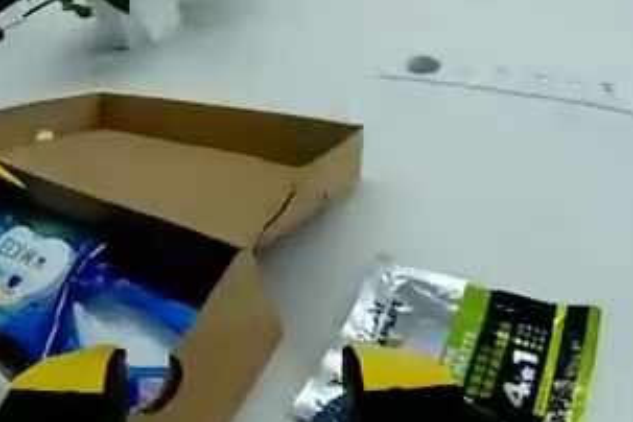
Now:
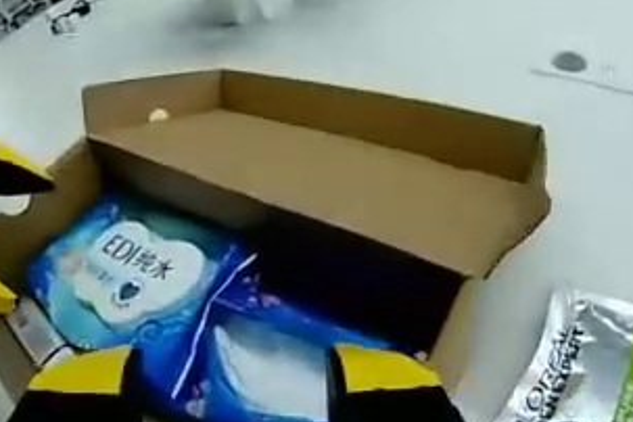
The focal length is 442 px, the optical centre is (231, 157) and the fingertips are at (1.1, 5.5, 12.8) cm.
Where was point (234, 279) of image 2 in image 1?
[87, 264]
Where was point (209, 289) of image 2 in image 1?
[69, 273]
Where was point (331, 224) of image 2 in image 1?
[146, 214]
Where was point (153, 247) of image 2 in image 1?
[35, 245]
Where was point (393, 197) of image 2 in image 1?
[211, 192]
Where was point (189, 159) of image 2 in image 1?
[63, 173]
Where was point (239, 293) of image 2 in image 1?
[91, 275]
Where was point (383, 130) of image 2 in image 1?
[228, 138]
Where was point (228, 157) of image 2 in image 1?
[97, 169]
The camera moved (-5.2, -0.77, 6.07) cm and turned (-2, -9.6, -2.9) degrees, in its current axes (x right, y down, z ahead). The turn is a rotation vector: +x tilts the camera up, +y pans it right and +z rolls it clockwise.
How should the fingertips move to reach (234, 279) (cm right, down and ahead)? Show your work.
Same point in image 1: (87, 264)
Lens distortion: too large to triangulate
Depth by eye ≈ 22.4 cm
Right of the camera ≈ 0.1 cm
Down from the camera ≈ 6.4 cm
From the fingertips = (right, down, depth) - fingertips = (0.1, 6.4, 22.4) - (1.1, 5.5, 12.8) = (-1.0, 0.9, 9.6) cm
Is that point where the fingertips would close? no
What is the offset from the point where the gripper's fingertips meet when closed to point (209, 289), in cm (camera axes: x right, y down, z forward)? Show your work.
Same point in image 1: (69, 273)
Lens distortion: too large to triangulate
Depth by eye ≈ 22.4 cm
Right of the camera ≈ -1.2 cm
Down from the camera ≈ 6.9 cm
From the fingertips = (right, down, depth) - fingertips = (-1.2, 6.9, 22.4) - (1.1, 5.5, 12.8) = (-2.3, 1.4, 9.6) cm
Is that point where the fingertips would close? no
